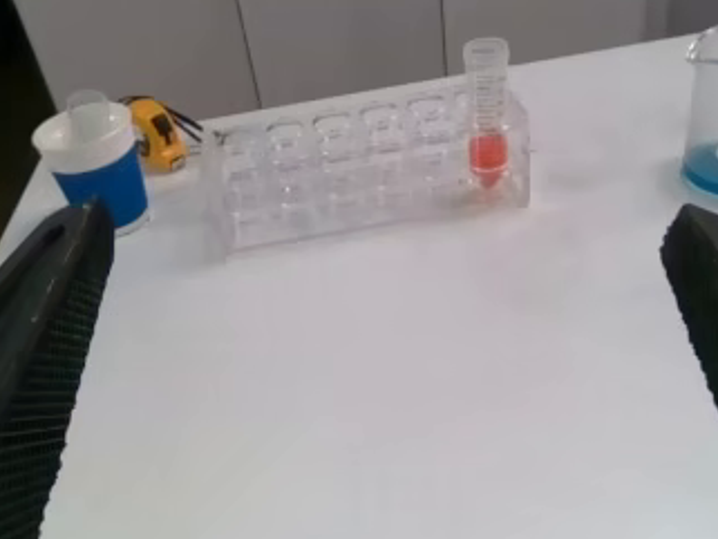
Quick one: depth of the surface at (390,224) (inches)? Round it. Approx. 22 inches
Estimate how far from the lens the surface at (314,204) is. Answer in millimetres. Approx. 535 millimetres
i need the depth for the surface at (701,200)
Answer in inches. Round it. Approx. 21 inches
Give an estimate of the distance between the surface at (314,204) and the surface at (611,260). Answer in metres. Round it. Approx. 0.21 metres
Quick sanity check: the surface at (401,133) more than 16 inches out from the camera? Yes
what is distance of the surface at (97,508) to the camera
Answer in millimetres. Approx. 383 millimetres
